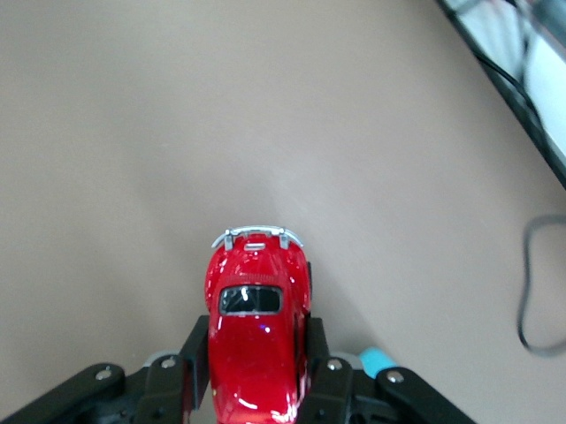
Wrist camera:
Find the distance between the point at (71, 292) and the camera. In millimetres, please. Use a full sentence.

In camera coordinates, the point at (71, 292) has a depth of 340 millimetres.

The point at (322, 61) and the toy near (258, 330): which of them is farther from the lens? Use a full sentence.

Depth comparison of the point at (322, 61) and the toy near (258, 330): the farther is the point at (322, 61).

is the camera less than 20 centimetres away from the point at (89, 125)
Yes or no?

No

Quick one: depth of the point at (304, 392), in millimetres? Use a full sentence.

Looking through the camera, the point at (304, 392) is about 131 millimetres away.

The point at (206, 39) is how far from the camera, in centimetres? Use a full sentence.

The z-distance from the camera to the point at (206, 39) is 35.2 centimetres.

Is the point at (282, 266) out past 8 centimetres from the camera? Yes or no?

Yes

